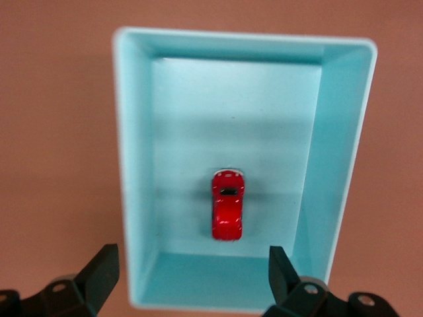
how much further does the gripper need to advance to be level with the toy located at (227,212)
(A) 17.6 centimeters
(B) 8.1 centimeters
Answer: (A)
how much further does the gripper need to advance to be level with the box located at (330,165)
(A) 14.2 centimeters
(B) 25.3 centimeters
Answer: (A)
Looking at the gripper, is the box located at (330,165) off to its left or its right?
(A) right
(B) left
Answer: (A)
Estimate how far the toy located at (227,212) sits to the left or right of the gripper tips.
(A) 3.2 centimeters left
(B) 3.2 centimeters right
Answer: (B)
